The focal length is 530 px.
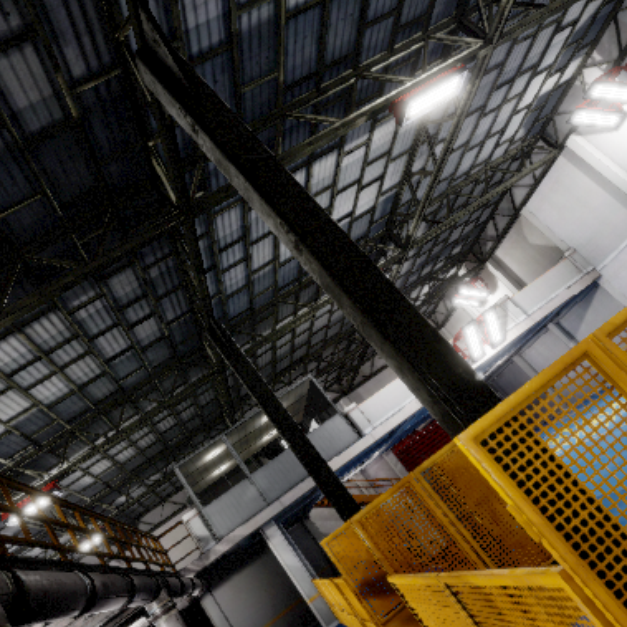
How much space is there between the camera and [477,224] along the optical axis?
26034mm

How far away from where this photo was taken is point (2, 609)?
3.60m

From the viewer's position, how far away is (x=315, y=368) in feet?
89.4

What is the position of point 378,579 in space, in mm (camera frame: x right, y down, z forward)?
(1160, 4972, 9600)

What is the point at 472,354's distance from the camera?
20225 mm

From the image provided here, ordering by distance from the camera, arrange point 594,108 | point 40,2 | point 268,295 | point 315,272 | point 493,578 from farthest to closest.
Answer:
point 594,108
point 268,295
point 40,2
point 315,272
point 493,578

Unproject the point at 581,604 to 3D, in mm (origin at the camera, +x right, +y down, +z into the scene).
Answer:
(1225, 1357, 2479)

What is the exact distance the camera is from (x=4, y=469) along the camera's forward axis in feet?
46.7

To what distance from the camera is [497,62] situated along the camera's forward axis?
50.5 feet

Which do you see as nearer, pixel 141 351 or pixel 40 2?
pixel 40 2

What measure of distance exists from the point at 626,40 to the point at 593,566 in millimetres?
18369

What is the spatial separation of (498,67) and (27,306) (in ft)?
44.7

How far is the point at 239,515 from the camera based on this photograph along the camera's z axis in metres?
17.2

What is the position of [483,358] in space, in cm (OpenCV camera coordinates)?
(628, 180, 2058)

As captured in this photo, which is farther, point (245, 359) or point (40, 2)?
point (245, 359)

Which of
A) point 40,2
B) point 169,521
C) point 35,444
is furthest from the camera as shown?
point 169,521

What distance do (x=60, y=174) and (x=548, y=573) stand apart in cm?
864

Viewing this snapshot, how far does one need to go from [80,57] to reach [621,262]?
20754 millimetres

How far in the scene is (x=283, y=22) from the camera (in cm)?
926

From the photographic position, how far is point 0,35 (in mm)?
6459

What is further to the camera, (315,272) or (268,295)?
(268,295)

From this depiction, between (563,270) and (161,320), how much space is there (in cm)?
1678

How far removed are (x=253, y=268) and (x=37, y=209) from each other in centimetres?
714
